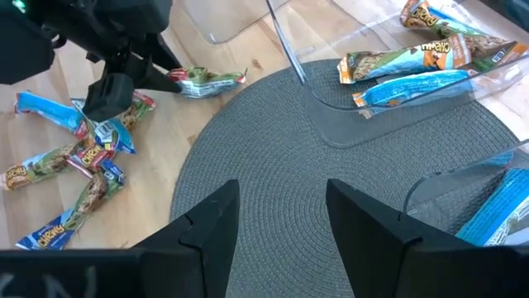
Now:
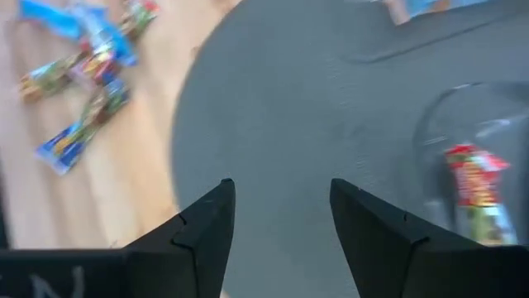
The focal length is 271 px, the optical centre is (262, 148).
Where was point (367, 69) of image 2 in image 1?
[345, 154]
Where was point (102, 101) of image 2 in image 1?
[99, 188]
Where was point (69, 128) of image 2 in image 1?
[59, 217]
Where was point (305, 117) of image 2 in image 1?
[297, 196]
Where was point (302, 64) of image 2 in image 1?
[289, 150]
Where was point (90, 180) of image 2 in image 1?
hidden
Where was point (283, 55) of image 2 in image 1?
[273, 143]
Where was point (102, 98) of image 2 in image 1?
[99, 185]
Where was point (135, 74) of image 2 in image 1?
[132, 161]
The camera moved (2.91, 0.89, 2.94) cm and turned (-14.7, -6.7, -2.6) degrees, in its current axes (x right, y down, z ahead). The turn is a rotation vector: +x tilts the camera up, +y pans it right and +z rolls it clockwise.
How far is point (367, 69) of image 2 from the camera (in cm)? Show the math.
Match in image 1: (345, 154)
Lens distortion: small
With the camera's turn undone = (345, 154) rotated by (14.7, 6.7, 2.6) degrees = (385, 87)
Shift in x = 385 - 367 = 18 px
Pixels from centre = 385 - 262 = 123 px
Depth = (focal length * move right - pixels from centre * move ahead) / shift = (271 * 2.91 - 123 * 2.94) / 18 = (788.61 - 361.62) / 18 = 426.99 / 18 = 23.7 cm
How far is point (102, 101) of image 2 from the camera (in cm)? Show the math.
Match in image 1: (99, 188)
Lens distortion: small
With the camera's turn undone = (99, 188) rotated by (14.7, 6.7, 2.6) degrees = (140, 111)
Shift in x = 140 - 102 = 38 px
Pixels from centre = 140 - 262 = -122 px
Depth = (focal length * move right - pixels from centre * move ahead) / shift = (271 * 2.91 - (-122) * 2.94) / 38 = (788.61 - (-358.68)) / 38 = 1147.29 / 38 = 30.2 cm
